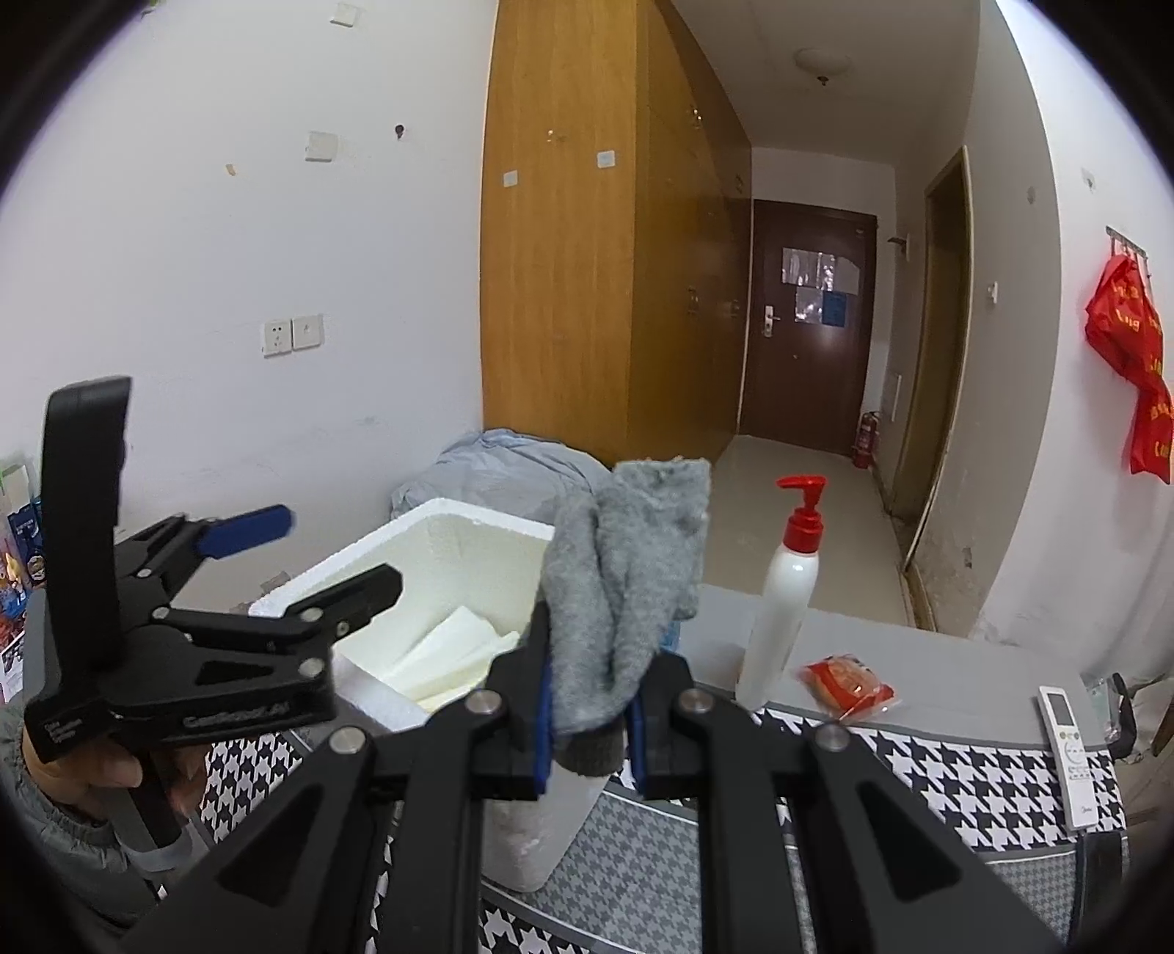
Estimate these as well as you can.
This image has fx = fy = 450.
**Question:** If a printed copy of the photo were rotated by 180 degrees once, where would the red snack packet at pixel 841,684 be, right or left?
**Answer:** left

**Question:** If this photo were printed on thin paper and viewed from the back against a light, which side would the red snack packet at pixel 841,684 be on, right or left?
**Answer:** left

